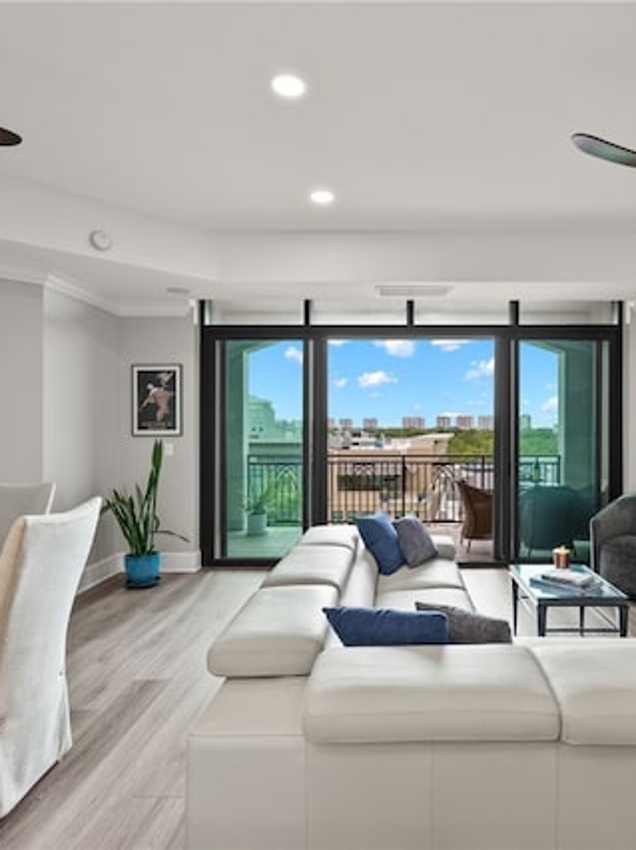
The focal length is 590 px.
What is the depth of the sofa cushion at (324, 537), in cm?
383.6
